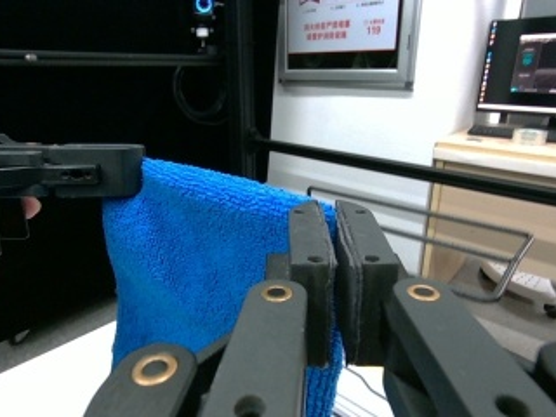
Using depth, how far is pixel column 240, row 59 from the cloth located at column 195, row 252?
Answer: 1.38 metres
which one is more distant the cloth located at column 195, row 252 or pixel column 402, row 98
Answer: pixel column 402, row 98
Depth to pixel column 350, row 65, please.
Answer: 1.46 metres
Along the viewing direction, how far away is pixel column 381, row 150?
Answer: 1.47 metres
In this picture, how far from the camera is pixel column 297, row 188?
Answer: 1.85 metres
